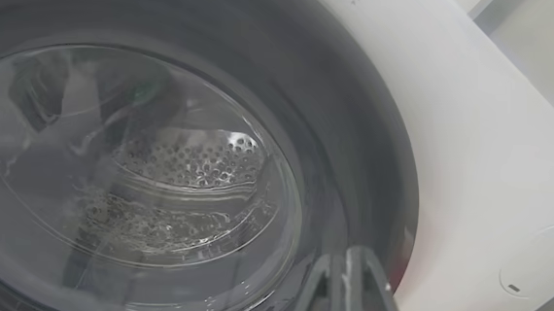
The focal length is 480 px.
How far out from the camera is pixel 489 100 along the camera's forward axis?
35.6cm

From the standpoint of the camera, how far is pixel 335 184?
0.368 metres

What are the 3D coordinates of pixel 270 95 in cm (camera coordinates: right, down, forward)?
(-0.4, -4.0, 33.7)

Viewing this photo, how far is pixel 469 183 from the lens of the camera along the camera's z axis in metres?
0.391

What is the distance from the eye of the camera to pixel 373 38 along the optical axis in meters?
0.339

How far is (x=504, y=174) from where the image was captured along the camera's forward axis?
1.265 ft

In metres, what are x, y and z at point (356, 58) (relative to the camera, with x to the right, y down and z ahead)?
(0.051, -0.062, 0.314)

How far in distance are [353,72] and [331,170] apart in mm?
80

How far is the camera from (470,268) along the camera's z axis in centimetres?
43.8

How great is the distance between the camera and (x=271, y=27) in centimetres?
30.8

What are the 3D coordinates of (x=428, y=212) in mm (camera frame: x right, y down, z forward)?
(132, 49, 404)

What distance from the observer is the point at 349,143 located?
346mm

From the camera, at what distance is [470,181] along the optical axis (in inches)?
15.37
